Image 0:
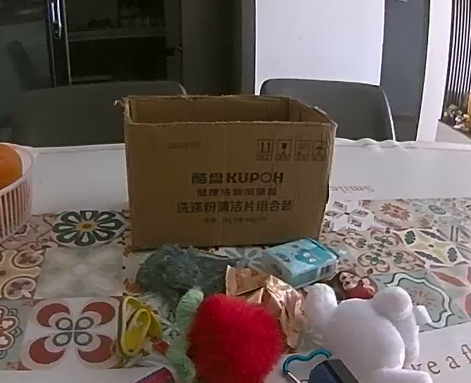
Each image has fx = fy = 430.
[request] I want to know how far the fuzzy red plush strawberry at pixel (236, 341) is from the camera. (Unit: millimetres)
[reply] Around 293 millimeters
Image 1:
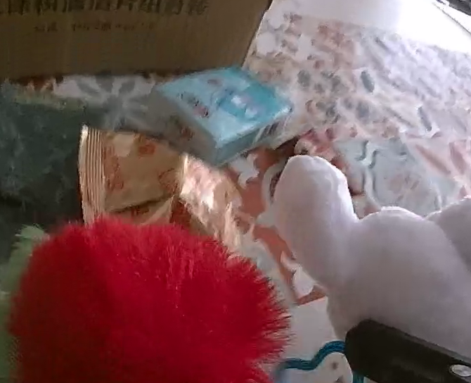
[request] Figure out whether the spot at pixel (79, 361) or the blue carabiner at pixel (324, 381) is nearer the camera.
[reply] The spot at pixel (79, 361)
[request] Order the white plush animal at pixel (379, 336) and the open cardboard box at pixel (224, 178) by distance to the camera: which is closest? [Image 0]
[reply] The white plush animal
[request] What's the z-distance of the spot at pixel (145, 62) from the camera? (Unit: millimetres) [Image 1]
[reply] Around 268 millimeters
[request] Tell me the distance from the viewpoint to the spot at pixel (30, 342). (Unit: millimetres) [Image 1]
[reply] Around 69 millimeters
